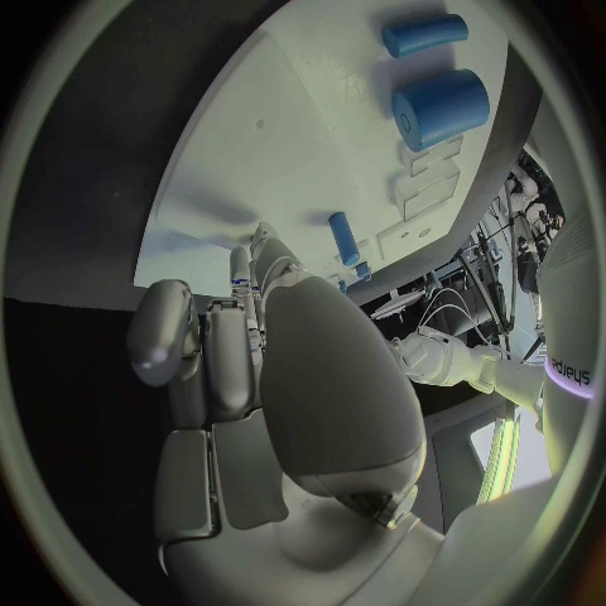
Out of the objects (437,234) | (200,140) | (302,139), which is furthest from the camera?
(437,234)

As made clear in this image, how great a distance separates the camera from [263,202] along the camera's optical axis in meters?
0.115

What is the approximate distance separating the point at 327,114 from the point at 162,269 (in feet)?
0.615

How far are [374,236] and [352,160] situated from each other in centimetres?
12.6

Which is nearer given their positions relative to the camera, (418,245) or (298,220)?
(298,220)

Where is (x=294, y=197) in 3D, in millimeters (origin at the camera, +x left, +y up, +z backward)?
(3, 65, -121)

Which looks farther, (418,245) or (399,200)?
(418,245)

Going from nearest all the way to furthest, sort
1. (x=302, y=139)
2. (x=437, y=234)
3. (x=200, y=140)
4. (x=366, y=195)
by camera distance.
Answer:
(x=200, y=140) < (x=302, y=139) < (x=366, y=195) < (x=437, y=234)

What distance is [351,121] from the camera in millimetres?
79

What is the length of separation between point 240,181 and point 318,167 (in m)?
0.054

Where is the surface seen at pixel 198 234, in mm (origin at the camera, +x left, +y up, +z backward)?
(79, 44, -118)

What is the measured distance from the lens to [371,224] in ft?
0.610

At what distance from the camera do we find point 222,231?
12.6 centimetres

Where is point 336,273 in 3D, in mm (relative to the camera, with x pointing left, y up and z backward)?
(-68, 42, -296)

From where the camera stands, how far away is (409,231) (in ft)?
0.690

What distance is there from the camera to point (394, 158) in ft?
0.349

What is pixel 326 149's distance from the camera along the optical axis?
93 mm

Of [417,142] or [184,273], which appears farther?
[184,273]

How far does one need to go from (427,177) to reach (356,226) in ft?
0.295

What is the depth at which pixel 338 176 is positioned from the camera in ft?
0.375

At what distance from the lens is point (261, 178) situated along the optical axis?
99 mm

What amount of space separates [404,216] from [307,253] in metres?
0.115

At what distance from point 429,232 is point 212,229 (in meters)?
0.328
